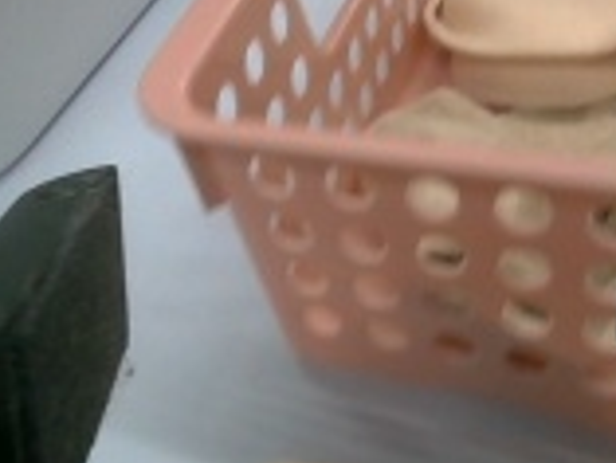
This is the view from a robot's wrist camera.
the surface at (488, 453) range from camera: 0.187 meters
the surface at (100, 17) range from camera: 0.304 meters
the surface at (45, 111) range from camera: 0.286 meters
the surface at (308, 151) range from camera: 0.141 meters
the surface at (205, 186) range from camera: 0.164 meters
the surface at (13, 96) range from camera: 0.270 meters
